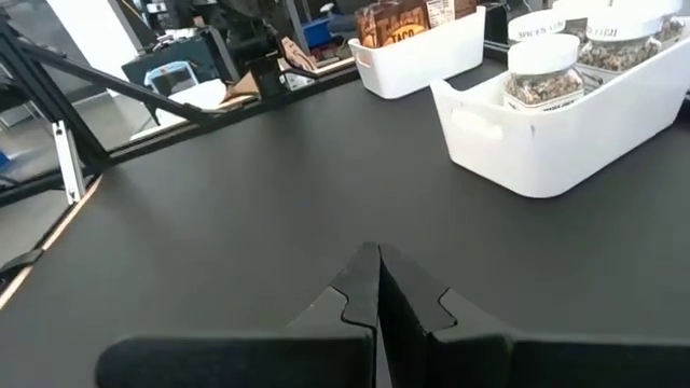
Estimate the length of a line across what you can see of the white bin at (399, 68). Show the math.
Physical size: about 20.4 cm
Opposite edges: (359, 72), (483, 40)
Size in the image = sqrt((483 - 359)^2 + (72 - 40)^2) = 128 px
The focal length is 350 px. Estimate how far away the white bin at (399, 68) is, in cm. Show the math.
Depth = focal length * physical size / size in the image = 350 * 20.4 / 128 = 55.8 cm
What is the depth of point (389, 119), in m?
0.50
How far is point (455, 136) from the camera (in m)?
0.33
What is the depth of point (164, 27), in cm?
47.4
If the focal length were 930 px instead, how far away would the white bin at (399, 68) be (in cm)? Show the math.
Depth = focal length * physical size / size in the image = 930 * 20.4 / 128 = 148.2 cm
